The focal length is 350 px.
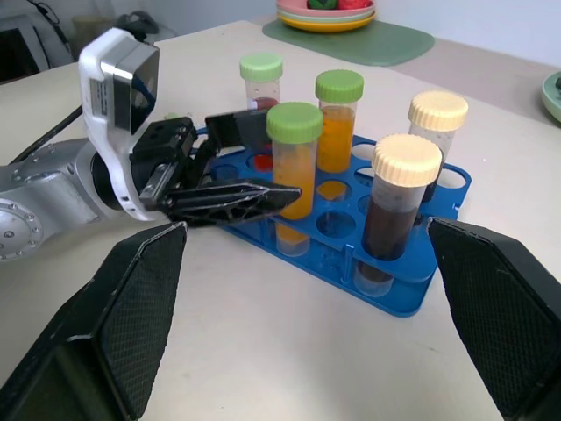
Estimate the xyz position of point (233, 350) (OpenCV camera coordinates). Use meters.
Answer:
(-0.027, 0.090, 0.221)

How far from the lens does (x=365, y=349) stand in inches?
8.55

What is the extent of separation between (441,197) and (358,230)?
0.077m

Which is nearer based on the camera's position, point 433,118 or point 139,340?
point 139,340

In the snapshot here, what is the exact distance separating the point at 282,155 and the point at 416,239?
0.105m

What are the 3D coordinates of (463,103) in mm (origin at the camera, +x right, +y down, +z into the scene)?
(116, -67, 213)

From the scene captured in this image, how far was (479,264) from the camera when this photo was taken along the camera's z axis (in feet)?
0.252

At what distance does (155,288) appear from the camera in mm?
78

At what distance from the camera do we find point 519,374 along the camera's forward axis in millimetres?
64

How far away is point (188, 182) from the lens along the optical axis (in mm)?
221

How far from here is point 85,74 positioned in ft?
0.554

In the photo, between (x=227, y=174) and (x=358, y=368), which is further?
(x=227, y=174)

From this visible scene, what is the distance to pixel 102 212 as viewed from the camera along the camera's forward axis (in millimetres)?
238

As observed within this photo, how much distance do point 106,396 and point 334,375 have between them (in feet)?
0.567

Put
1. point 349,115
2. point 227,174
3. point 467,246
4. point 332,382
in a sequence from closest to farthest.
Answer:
point 467,246
point 332,382
point 349,115
point 227,174

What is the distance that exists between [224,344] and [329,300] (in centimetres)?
7.8

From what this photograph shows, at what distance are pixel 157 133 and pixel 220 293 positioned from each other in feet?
0.394

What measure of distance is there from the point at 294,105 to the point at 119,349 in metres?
0.184

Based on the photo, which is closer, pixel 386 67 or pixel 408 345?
pixel 408 345

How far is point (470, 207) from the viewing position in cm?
30.3

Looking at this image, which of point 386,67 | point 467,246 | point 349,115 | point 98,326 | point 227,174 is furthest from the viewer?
point 386,67

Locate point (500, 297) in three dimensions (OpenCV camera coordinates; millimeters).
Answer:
(46, 18, 70)

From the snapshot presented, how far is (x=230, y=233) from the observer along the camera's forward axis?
11.66 inches
